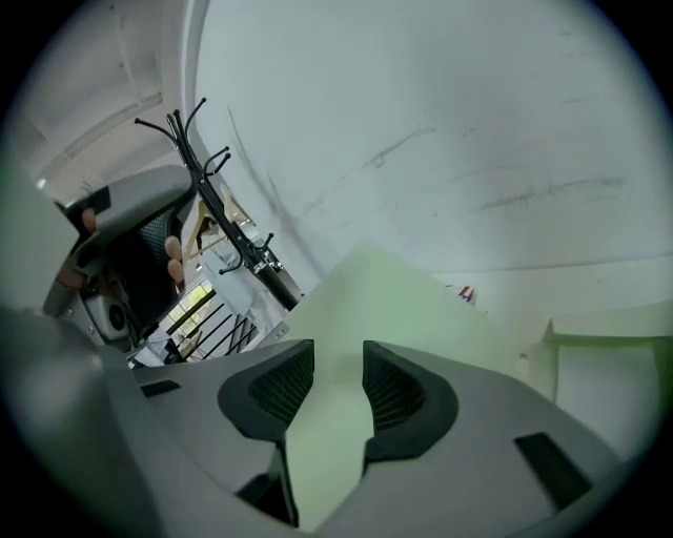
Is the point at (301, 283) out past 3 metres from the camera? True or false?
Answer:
false
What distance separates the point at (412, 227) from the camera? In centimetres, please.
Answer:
about 32.8 centimetres
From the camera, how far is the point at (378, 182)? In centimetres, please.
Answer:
about 31.5 centimetres
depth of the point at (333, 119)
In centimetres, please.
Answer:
about 27.3 centimetres
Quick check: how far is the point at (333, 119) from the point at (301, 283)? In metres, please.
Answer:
about 0.930 metres
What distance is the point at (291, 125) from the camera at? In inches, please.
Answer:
about 13.4 inches
